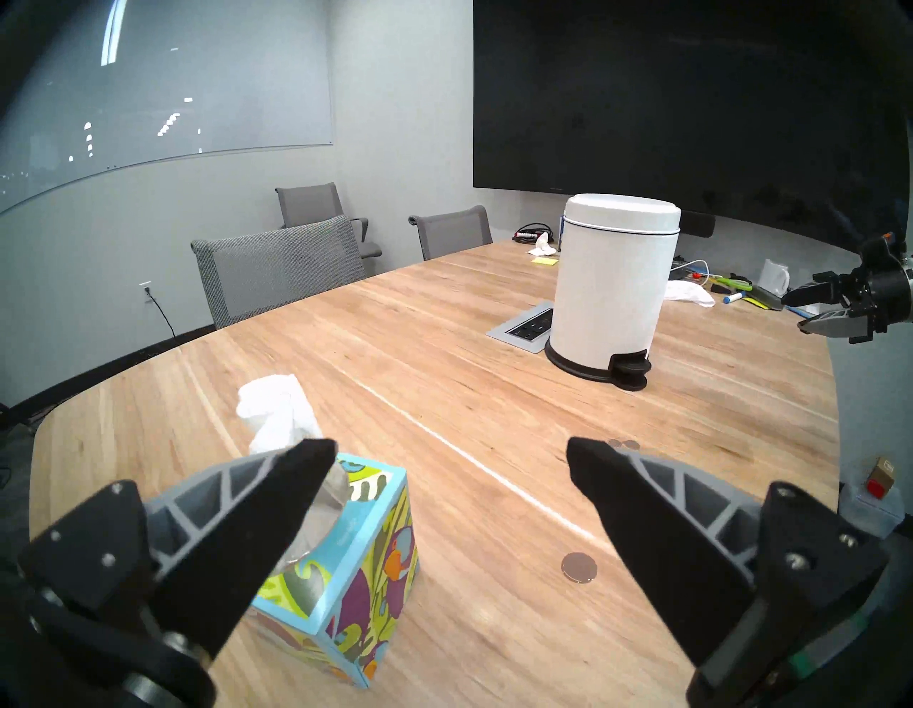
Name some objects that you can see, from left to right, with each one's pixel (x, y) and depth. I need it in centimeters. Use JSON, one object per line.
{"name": "gray mesh chair", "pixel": [243, 277], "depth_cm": 84.8}
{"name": "gray mesh chair", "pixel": [299, 206], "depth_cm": 230.3}
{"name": "colorful tissue box", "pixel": [337, 610], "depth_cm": 15.8}
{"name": "gray mesh chair", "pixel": [440, 235], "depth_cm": 131.4}
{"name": "white trash can", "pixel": [617, 253], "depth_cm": 45.8}

